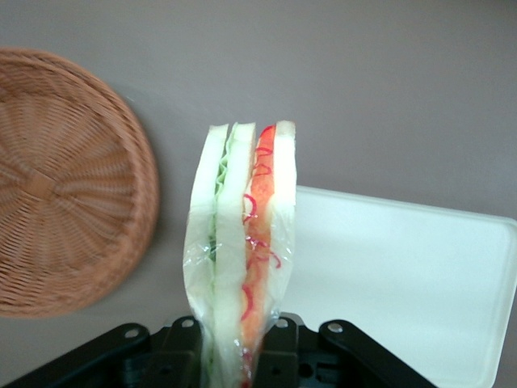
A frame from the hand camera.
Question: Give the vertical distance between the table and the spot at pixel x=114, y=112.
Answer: 6 cm

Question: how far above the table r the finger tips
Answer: 25 cm

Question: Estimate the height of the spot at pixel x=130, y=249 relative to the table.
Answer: 6 cm

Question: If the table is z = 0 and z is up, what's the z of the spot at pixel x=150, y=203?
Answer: 6 cm

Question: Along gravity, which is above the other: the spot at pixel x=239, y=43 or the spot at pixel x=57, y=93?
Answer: The spot at pixel x=57, y=93

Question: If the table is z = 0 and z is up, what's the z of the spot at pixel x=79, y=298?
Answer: 5 cm

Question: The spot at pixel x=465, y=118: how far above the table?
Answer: 0 cm

